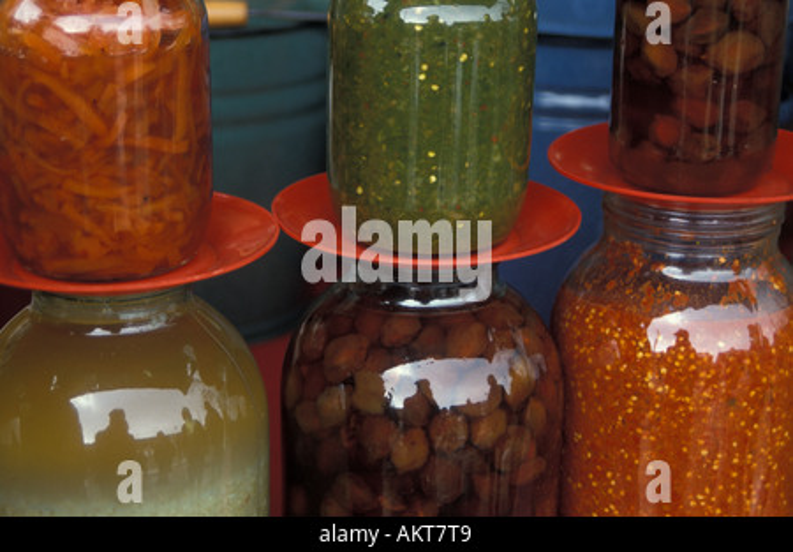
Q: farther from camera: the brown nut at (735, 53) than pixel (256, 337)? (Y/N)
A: N.
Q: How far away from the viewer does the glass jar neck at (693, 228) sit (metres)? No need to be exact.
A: 0.96 m.
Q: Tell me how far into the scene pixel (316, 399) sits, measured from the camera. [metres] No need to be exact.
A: 0.94 m.
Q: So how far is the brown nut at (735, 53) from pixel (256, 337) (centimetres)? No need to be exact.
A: 38 cm.
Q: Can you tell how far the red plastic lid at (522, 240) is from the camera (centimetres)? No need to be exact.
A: 92 cm.
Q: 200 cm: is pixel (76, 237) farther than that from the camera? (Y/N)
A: N.
